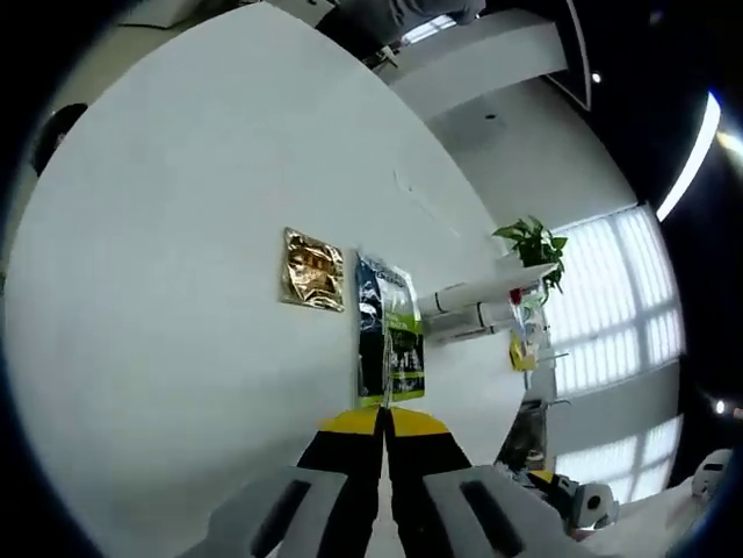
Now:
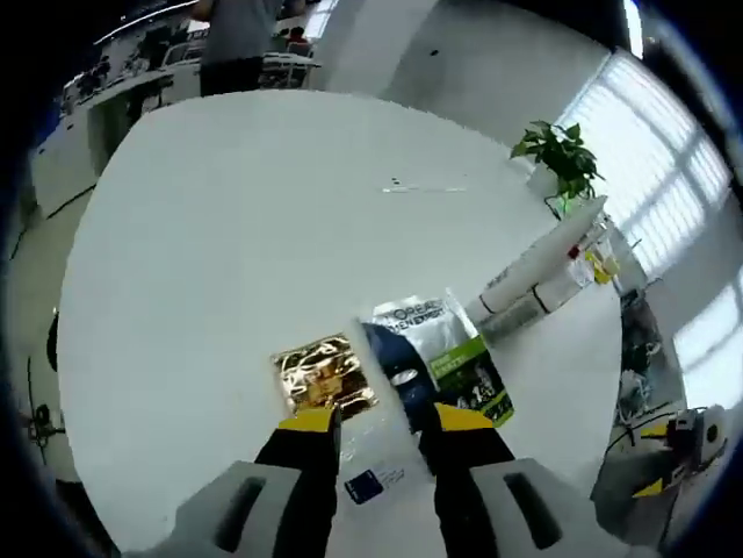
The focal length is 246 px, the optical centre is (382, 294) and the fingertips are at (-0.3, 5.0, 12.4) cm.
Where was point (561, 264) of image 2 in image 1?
[504, 298]
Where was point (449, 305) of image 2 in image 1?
[409, 287]
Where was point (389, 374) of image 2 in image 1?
[359, 300]
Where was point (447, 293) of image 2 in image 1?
[408, 278]
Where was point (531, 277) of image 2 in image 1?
[480, 294]
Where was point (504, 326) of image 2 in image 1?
[443, 323]
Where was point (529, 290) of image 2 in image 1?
[475, 304]
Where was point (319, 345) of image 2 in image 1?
[323, 246]
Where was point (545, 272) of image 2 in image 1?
[491, 296]
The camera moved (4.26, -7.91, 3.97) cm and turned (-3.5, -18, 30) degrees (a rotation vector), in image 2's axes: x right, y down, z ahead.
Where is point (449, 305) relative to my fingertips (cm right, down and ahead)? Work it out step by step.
Same point in image 1: (409, 287)
Lens distortion: small
With the camera's turn undone = (409, 287) rotated by (3.5, 18, -30) degrees = (477, 236)
Disparity in y = 236 - 305 = -69 px
Pixels from centre = 236 - 294 = -58 px
Depth = (focal length * move down - pixels from centre * move ahead) / disparity = (246 * (-7.91) - (-58) * 3.97) / (-69) = (-1945.86 - (-230.26)) / (-69) = -1715.6 / (-69) = 24.9 cm
Right of the camera ~ 7.0 cm
Down from the camera ~ 1.1 cm
Offset = (right, down, depth) - fingertips = (7.0, 1.1, 24.9) - (-0.3, 5.0, 12.4) = (7.3, -3.9, 12.5) cm
Is that point where the fingertips would close? no
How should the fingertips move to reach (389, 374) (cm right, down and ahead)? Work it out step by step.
Same point in image 1: (359, 300)
Lens distortion: small
With the camera's turn undone = (359, 300) rotated by (3.5, 18, -30) degrees = (436, 276)
Disparity in y = 276 - 374 = -98 px
Pixels from centre = 276 - 294 = -18 px
Depth = (focal length * move down - pixels from centre * move ahead) / disparity = (246 * (-7.91) - (-18) * 3.97) / (-98) = (-1945.86 - (-71.46)) / (-98) = -1874.4 / (-98) = 19.1 cm
Right of the camera ~ 0.6 cm
Down from the camera ~ 6.4 cm
Offset = (right, down, depth) - fingertips = (0.6, 6.4, 19.1) - (-0.3, 5.0, 12.4) = (0.9, 1.4, 6.7) cm
Is that point where the fingertips would close? no
